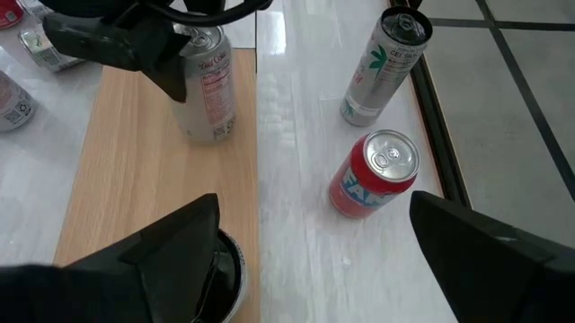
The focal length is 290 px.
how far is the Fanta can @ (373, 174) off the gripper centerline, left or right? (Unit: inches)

right 2.6

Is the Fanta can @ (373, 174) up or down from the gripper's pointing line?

down

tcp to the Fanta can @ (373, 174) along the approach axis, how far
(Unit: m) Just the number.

0.147

